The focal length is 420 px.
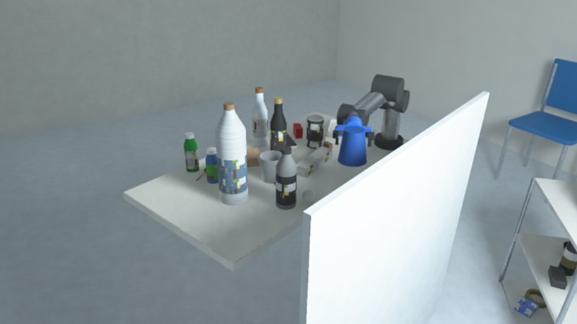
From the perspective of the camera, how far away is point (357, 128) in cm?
127.4

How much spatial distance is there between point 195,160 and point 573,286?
1.360 metres

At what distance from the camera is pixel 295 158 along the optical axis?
1.569 m

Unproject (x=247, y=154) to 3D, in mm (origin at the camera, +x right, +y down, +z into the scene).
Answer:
(-148, -26, 1516)

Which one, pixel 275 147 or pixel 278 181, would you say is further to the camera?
pixel 275 147

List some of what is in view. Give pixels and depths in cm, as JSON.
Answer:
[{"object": "block", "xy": [297, 130], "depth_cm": 171.5}, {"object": "bottle", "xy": [286, 180], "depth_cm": 121.5}]

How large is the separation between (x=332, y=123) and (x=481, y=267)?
116.9cm

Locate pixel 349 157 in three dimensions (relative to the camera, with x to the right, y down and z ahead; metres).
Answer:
(0.186, -0.015, 1.264)

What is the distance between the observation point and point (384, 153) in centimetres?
161.7

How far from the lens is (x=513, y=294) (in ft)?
6.644

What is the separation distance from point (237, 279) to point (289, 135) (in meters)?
0.842

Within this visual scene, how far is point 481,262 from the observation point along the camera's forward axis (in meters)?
2.260

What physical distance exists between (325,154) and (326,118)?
465mm

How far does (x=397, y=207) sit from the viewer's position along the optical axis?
111.9 centimetres

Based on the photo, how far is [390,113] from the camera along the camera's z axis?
5.233 feet

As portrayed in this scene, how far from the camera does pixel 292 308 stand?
6.425 feet

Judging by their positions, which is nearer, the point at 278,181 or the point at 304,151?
the point at 278,181

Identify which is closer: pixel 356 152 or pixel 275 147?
pixel 356 152
